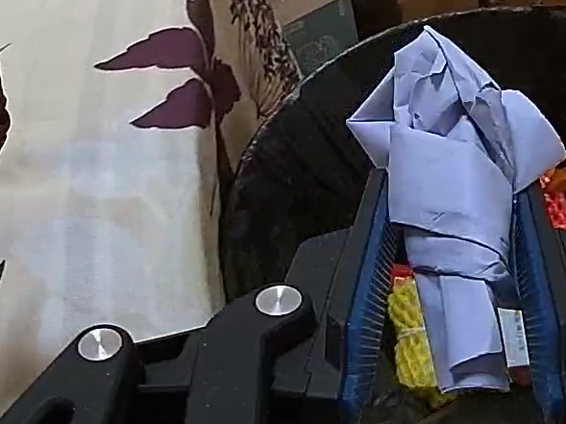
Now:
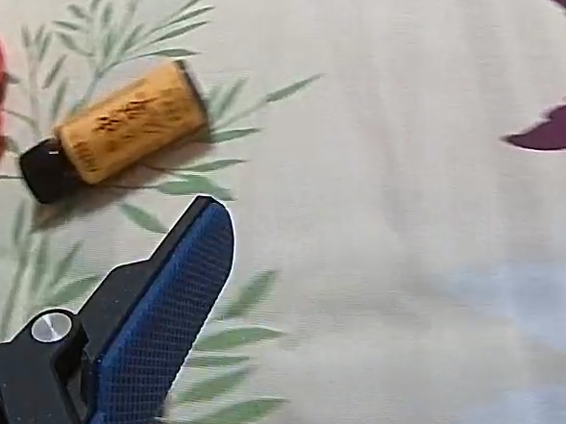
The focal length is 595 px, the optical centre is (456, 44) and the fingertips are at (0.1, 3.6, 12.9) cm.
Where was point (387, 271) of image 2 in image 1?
[9, 152]
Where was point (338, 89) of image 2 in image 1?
[18, 49]
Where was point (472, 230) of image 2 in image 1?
[60, 123]
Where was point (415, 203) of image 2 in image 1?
[35, 110]
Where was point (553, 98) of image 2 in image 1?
[139, 36]
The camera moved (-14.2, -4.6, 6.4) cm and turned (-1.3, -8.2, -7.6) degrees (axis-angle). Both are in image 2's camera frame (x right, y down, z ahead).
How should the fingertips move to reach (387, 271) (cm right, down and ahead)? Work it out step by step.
Same point in image 1: (9, 152)
Lens distortion: too large to triangulate
Estimated depth: about 15.5 cm
Right of the camera: about -1.9 cm
Down from the camera: about 6.3 cm
From the fingertips = (right, down, depth) - fingertips = (-1.9, 6.3, 15.5) - (0.1, 3.6, 12.9) = (-2.0, 2.7, 2.6) cm
Between the fingers? no
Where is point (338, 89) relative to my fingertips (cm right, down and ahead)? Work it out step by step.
Same point in image 1: (18, 49)
Lens distortion: too large to triangulate
Estimated depth: about 20.5 cm
Right of the camera = (x - centre x) * depth / focal length = (338 - 456) * 20.5 / 595 = -4.1 cm
Down from the camera = (y - centre y) * depth / focal length = (89 - 44) * 20.5 / 595 = 1.6 cm
From the fingertips = (right, down, depth) - fingertips = (-4.1, 1.6, 20.5) - (0.1, 3.6, 12.9) = (-4.2, -2.0, 7.6) cm
Between the fingers? no
